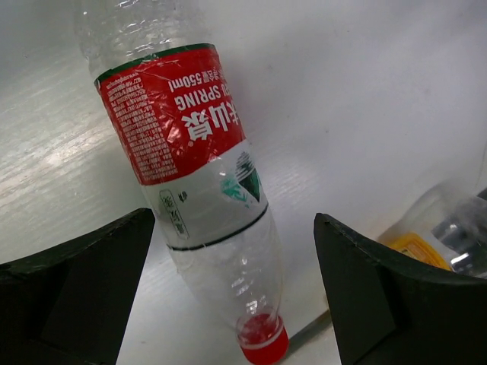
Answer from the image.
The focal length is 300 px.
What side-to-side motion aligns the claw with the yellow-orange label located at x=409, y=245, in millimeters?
Looks like 133 millimeters right.
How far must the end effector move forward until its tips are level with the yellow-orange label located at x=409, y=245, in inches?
It's 1.1 inches.
